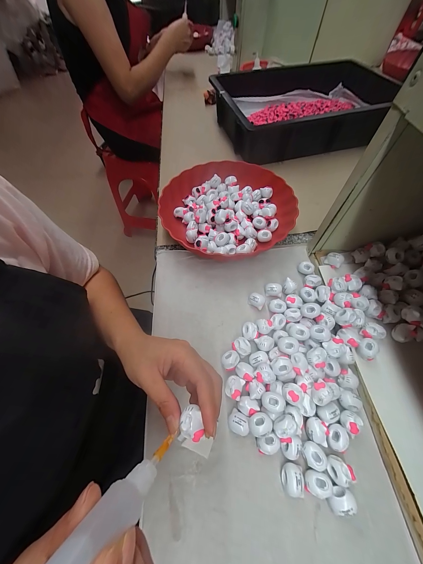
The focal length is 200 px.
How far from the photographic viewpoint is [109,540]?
0.10 metres

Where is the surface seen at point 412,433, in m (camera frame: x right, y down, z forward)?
(0.225, 0.170, 0.228)

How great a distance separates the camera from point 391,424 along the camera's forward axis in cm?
23.3

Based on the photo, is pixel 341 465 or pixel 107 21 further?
pixel 107 21

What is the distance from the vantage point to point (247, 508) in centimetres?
20.9

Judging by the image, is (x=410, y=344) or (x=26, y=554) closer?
(x=26, y=554)

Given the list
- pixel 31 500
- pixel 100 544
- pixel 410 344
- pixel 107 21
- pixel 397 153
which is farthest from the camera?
pixel 107 21

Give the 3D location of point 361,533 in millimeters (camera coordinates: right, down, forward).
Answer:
(148, 248, 200)

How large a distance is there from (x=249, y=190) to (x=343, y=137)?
26.9cm

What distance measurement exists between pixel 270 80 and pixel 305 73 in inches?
5.23

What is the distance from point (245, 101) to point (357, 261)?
59.5cm

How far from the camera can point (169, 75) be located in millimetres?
850

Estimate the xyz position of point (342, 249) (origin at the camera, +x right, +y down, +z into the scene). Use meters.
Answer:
(0.221, -0.055, 0.343)

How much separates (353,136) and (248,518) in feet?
2.26

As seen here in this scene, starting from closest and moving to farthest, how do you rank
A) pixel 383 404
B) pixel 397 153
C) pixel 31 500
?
pixel 31 500 < pixel 397 153 < pixel 383 404

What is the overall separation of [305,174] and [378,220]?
28.3 centimetres

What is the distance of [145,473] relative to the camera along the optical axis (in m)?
0.13

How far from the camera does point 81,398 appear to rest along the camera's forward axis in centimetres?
22.2

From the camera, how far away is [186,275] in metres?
0.35

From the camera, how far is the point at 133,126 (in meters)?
0.81

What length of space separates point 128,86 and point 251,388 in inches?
37.12

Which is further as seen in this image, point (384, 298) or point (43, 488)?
point (384, 298)

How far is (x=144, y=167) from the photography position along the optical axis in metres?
0.96
